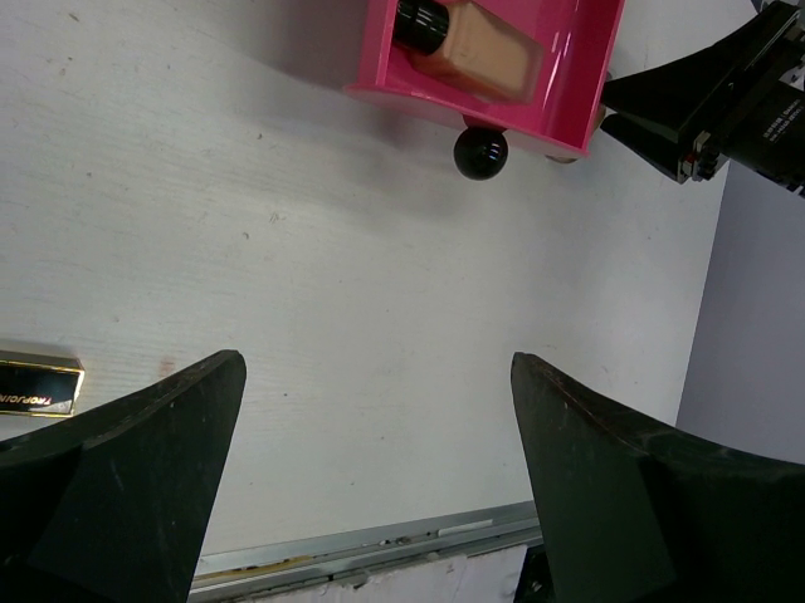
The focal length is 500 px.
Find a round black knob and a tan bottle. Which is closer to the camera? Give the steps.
Round black knob: at (482, 150), depth ~ 26.8 cm
Tan bottle: at (459, 44), depth ~ 23.4 cm
Depths: 23.4 < 26.8
Answer: tan bottle
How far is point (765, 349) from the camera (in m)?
0.675
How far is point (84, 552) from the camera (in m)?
0.075
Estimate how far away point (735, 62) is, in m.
0.319
